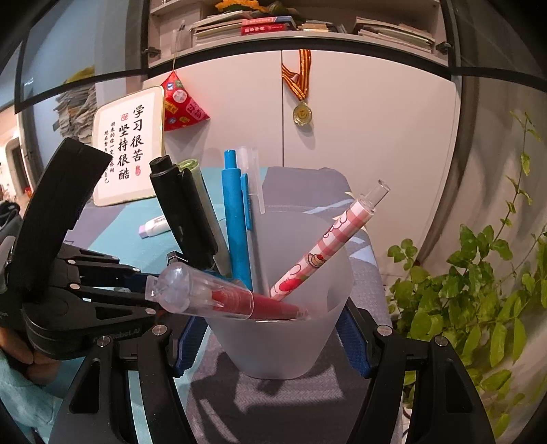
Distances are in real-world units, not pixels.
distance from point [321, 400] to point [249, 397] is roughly 4.8 cm
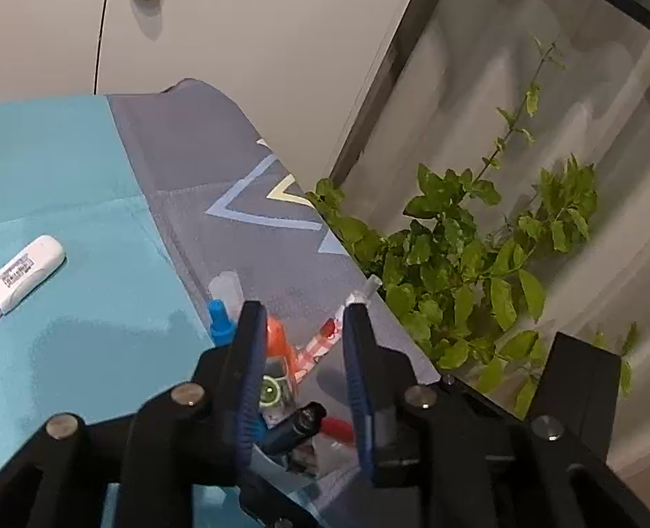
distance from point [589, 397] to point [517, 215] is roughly 62.7 cm
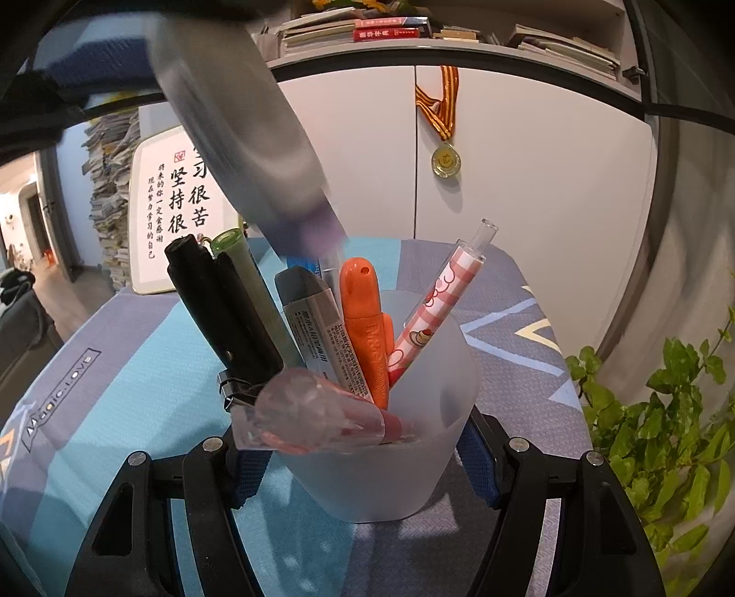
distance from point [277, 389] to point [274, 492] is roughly 10.9 cm
